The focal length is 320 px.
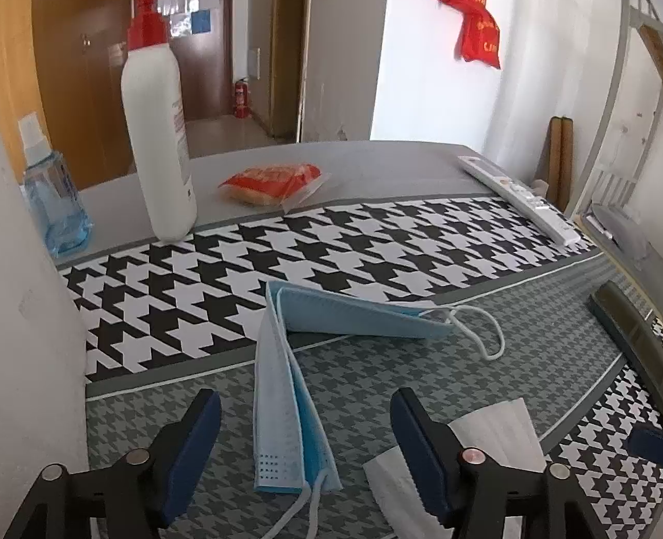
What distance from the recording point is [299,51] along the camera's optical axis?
2077 millimetres

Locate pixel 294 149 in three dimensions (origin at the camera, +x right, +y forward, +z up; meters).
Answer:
(-0.043, 0.371, 0.148)

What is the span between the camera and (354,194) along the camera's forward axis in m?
0.294

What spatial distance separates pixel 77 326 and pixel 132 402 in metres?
0.058

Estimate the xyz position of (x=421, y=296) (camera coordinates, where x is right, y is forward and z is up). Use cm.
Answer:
(5.9, 20.1, -1.7)

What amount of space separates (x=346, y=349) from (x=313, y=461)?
0.246 ft

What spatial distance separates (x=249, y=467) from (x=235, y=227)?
177 mm

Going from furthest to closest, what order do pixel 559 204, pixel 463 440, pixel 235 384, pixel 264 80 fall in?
pixel 264 80, pixel 559 204, pixel 235 384, pixel 463 440

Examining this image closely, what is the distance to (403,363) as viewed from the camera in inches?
6.37

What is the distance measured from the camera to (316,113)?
166.7 cm

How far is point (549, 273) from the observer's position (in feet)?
0.814

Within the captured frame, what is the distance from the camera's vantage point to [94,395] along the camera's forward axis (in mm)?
122

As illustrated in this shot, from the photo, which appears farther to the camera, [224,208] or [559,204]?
[559,204]

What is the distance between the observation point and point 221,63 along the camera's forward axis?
2792 millimetres

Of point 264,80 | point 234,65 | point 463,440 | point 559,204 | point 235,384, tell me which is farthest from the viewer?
point 234,65

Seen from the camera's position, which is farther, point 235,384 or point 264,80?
point 264,80

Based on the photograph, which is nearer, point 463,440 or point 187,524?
point 187,524

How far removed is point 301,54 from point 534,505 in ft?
6.974

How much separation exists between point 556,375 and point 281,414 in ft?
0.586

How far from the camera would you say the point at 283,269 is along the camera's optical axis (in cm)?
20.8

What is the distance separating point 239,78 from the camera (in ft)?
9.818

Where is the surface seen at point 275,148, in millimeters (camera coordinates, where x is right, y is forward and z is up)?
(-66, 372, 152)

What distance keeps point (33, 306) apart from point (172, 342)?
8.1cm
